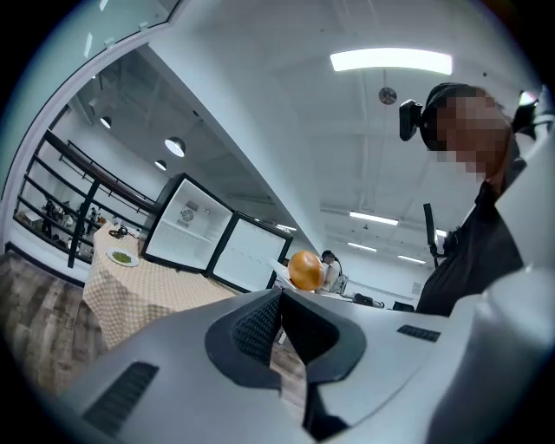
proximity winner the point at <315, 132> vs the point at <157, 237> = point at <157, 237>
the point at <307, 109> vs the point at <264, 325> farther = point at <307, 109>
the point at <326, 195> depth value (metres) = 3.97
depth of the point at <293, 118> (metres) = 2.23
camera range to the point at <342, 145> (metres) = 2.34
